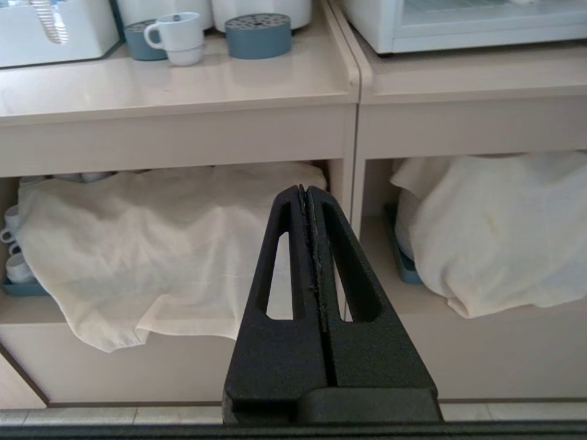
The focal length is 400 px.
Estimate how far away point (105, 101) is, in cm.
58.3
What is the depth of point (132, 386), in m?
1.038
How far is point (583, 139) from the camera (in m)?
0.571
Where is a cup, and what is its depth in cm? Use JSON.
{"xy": [178, 26], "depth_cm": 64.6}
